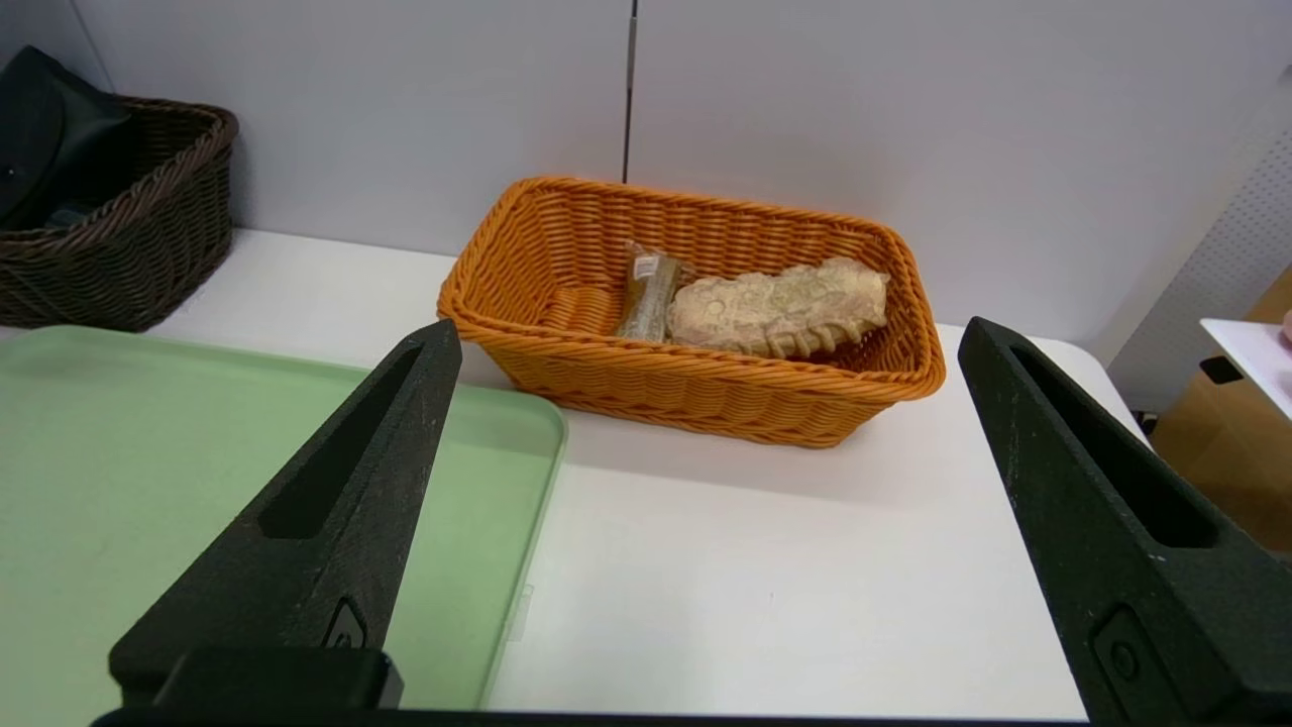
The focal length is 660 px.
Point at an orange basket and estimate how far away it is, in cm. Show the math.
Pixel: (695, 393)
Edge pixels: (445, 280), (940, 347)
Size in pixels = √((940 - 445)² + (347 - 280)²) = 500 px
Physical size ≈ 29.3 cm
Distance from the camera = focal length · physical size / size in pixels = 660 · 29.3 / 500 = 38.7 cm
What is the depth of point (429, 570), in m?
0.347
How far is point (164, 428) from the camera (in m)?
0.402
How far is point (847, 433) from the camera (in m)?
0.414
